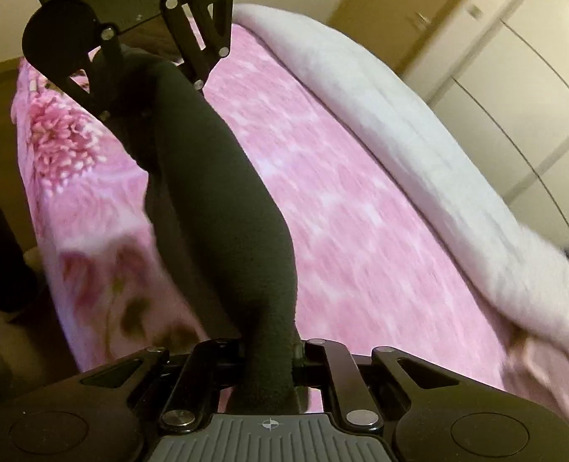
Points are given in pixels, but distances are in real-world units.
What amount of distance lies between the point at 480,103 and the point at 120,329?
2.000 m

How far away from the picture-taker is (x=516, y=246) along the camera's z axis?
32.68 inches

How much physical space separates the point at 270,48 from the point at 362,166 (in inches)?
23.98

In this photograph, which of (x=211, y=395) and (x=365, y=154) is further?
(x=365, y=154)

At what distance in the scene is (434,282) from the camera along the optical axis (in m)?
0.704

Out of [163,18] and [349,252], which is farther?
[349,252]

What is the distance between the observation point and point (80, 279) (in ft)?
1.118

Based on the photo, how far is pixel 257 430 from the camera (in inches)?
2.02

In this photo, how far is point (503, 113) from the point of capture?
4.574 ft

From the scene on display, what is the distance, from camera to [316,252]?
0.567 m

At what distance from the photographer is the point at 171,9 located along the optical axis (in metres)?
0.121

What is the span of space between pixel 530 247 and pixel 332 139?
801 millimetres

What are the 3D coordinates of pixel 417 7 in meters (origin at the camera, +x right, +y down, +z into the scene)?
(0.861, -1.458, 1.489)

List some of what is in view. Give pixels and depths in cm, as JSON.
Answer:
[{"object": "pale blanket", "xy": [396, 109], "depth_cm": 91.3}, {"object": "pink floral bedspread", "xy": [354, 213], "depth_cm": 69.6}]

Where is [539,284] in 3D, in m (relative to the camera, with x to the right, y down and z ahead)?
(0.740, 0.137, 0.669)

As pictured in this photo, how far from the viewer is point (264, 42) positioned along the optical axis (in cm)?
104.1

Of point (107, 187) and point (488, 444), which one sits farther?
point (107, 187)

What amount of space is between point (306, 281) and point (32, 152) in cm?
53.6
